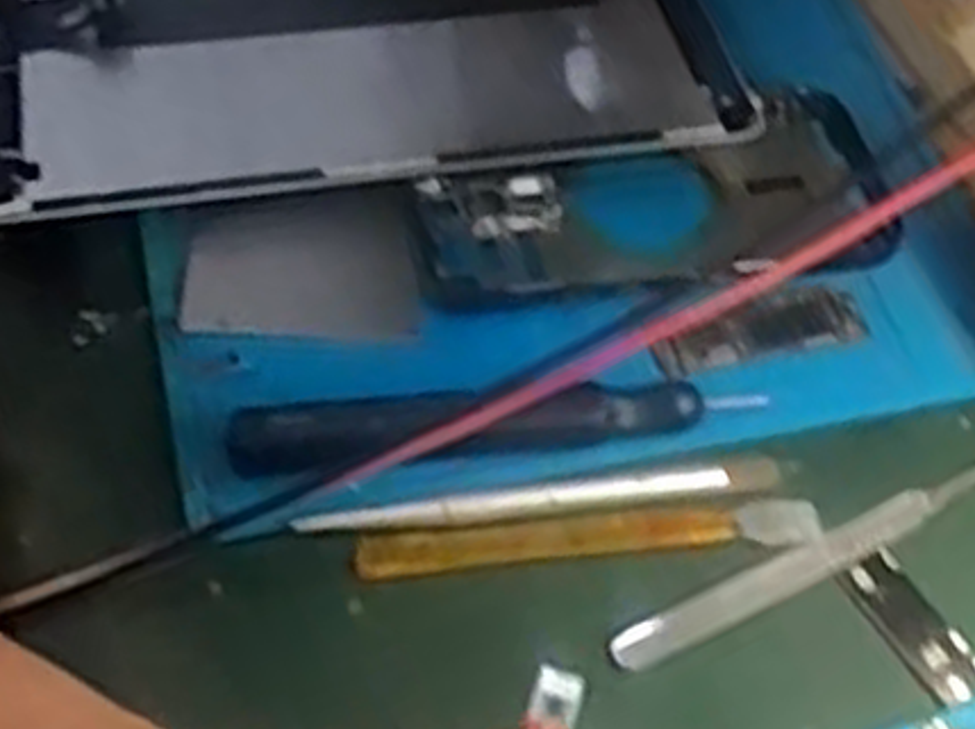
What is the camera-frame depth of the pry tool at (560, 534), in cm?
42.1
